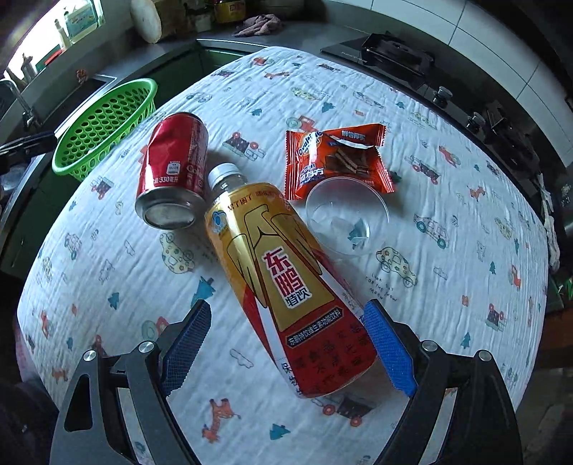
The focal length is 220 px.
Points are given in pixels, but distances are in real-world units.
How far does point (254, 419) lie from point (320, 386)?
0.09m

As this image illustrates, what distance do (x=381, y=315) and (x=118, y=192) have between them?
295mm

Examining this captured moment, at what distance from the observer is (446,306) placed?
0.574 feet

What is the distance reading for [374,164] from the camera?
203mm

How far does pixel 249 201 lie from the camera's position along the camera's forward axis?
0.444ft

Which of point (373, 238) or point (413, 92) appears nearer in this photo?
point (373, 238)

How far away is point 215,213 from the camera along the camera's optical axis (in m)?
0.14

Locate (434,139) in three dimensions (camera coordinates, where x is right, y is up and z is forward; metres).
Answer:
(0.235, 0.166, 0.263)

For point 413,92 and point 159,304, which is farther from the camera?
point 413,92

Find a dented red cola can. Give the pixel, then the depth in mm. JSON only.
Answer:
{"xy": [173, 167], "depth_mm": 150}

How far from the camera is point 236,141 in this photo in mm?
236

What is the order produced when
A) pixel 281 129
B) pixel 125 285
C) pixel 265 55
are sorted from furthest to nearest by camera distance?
pixel 265 55 > pixel 281 129 > pixel 125 285

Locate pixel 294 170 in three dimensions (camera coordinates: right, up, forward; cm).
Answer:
(0.9, 7.3, 21.0)

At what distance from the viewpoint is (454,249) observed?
197 millimetres

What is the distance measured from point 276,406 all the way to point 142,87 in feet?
1.91

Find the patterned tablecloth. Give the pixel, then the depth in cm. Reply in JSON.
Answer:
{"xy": [429, 286], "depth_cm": 18.2}

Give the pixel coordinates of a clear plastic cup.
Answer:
(347, 218)

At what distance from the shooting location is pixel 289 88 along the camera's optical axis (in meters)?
0.28

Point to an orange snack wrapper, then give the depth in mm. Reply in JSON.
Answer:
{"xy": [336, 161], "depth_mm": 188}

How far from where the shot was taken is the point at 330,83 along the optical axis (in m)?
0.30

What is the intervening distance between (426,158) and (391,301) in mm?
207
